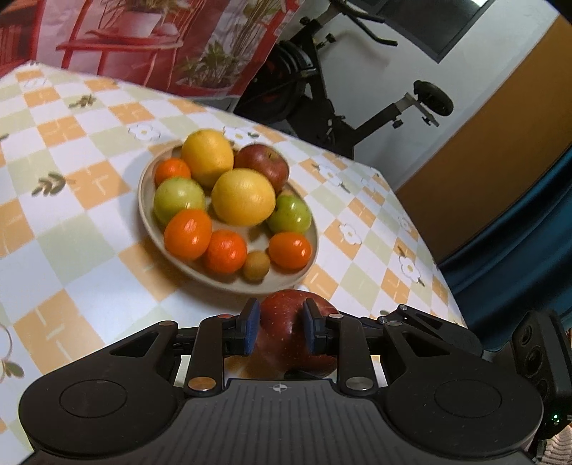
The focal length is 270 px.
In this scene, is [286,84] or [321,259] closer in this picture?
[321,259]

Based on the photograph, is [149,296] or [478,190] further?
[478,190]

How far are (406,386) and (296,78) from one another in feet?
4.38

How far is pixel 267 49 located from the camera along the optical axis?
102.2 cm

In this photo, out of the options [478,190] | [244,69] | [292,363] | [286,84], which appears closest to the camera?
[292,363]

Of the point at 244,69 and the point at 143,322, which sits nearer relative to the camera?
the point at 143,322

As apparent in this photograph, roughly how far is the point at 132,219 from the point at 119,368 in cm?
18.9

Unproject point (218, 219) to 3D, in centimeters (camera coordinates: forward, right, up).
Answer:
(26.7, -6.3, 2.3)

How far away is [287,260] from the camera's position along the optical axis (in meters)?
0.26

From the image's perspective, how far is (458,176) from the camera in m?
0.73

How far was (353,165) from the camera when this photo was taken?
0.59m

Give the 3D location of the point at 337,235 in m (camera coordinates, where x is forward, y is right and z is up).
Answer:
(0.368, 0.080, 0.009)

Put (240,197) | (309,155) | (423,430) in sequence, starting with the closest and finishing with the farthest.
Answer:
(423,430) < (240,197) < (309,155)

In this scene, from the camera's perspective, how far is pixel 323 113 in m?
1.12

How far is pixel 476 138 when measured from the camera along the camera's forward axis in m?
0.65

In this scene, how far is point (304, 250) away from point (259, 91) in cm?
128.2

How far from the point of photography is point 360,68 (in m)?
1.20

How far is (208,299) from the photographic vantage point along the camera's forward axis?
0.704 ft

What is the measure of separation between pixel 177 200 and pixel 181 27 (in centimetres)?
83.0

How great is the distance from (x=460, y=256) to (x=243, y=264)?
0.91 meters

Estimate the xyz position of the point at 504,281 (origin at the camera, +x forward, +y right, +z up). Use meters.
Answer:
(0.538, 0.619, -0.109)

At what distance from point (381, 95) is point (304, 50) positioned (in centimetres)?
47.8

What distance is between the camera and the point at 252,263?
0.23 metres
